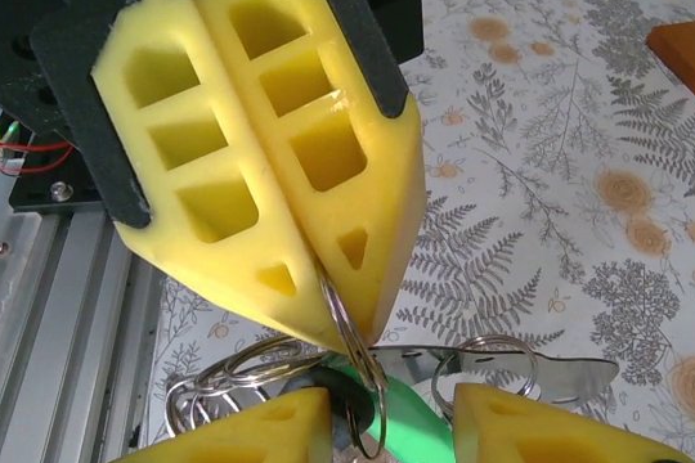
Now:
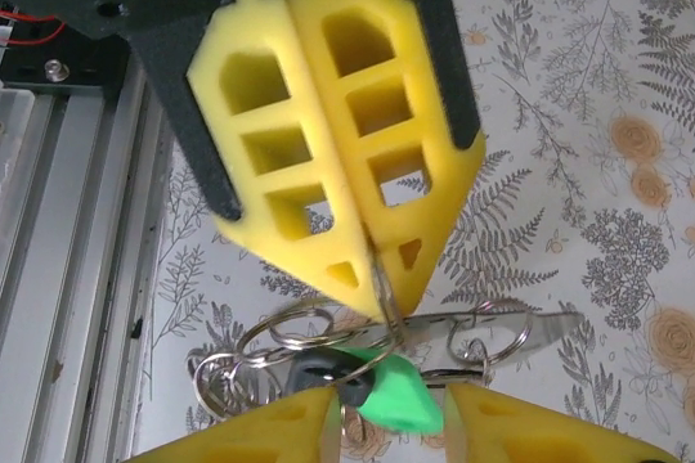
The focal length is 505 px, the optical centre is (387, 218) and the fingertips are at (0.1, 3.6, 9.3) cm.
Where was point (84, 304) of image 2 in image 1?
[79, 412]
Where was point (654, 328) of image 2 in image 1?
[678, 380]
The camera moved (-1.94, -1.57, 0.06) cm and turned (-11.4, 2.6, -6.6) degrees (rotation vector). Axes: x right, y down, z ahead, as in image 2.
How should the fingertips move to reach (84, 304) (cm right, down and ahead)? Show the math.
In image 1: (79, 412)
Lens distortion: small
Without the rotation = (79, 412) rotated by (11.4, -2.6, 6.6) degrees = (48, 271)
Shift in x = 48 - 84 = -36 px
Pixels from centre = 48 - 387 = -339 px
Depth = (focal length · move right - pixels from centre · move ahead) / shift = (505 · (-1.94) - (-339) · 0.06) / (-36) = (-979.7 - (-20.34)) / (-36) = -959.36 / (-36) = 26.6 cm
Right of the camera ≈ -16.1 cm
Down from the camera ≈ 4.6 cm
Offset = (right, down, depth) - fingertips = (-16.1, 4.6, 26.6) - (0.1, 3.6, 9.3) = (-16.2, 1.0, 17.3) cm
If I closed now, would that point be between the fingertips? no
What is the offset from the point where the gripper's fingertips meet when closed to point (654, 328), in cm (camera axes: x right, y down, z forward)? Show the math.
In image 1: (678, 380)
Lens distortion: small
Without the rotation = (678, 380) rotated by (11.4, -2.6, 6.6) degrees = (622, 301)
Shift in x = 622 - 654 = -32 px
Pixels from centre = 622 - 387 = 235 px
Depth = (focal length · move right - pixels from centre · move ahead) / shift = (505 · (-1.94) - 235 · 0.06) / (-32) = (-979.7 - 14.1) / (-32) = -993.8 / (-32) = 31.1 cm
Right of the camera ≈ 16.7 cm
Down from the camera ≈ 6.9 cm
Offset = (right, down, depth) - fingertips = (16.7, 6.9, 31.1) - (0.1, 3.6, 9.3) = (16.6, 3.3, 21.8) cm
If I closed now, would that point be between the fingertips? no
